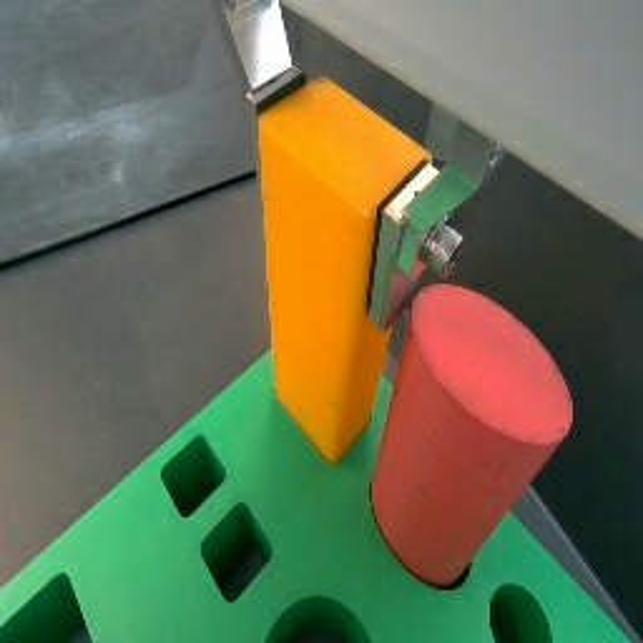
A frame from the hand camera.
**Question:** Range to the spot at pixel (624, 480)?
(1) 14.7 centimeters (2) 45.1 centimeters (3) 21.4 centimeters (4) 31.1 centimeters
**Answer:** (3) 21.4 centimeters

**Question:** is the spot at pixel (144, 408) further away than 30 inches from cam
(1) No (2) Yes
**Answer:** (1) No

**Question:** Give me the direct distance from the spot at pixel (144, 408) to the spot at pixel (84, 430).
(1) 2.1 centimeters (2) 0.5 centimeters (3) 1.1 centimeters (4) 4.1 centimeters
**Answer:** (4) 4.1 centimeters

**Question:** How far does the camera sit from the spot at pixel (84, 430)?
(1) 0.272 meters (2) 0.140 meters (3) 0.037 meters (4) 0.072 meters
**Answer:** (1) 0.272 meters

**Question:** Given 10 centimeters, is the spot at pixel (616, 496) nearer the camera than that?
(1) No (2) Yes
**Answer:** (1) No

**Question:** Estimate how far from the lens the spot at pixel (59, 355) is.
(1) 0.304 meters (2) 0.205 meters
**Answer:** (1) 0.304 meters

